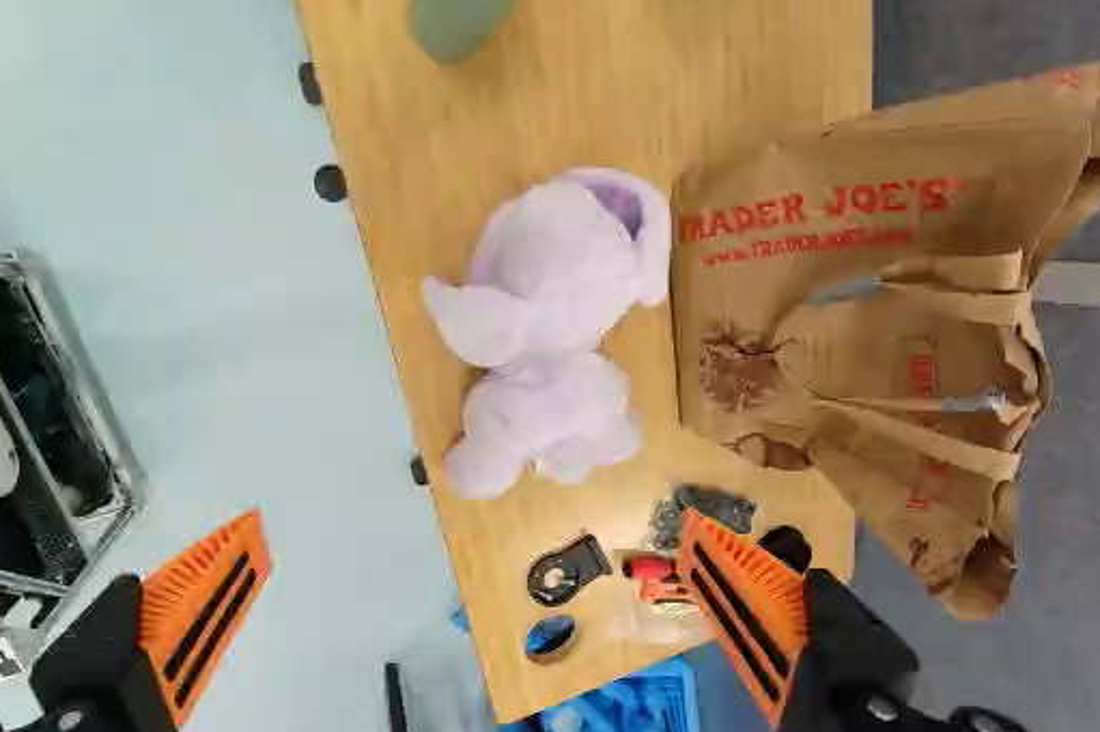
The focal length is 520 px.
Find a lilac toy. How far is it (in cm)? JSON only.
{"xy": [556, 321], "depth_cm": 38.0}
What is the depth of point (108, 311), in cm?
98.4
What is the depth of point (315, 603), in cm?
128.1
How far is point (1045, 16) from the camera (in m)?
0.406
